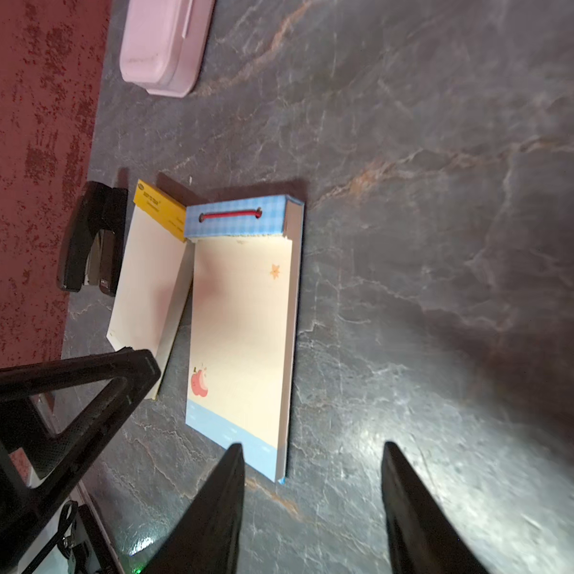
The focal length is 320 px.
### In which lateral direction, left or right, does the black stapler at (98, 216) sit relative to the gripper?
left

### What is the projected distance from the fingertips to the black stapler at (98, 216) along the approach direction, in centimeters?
~23.7 centimeters

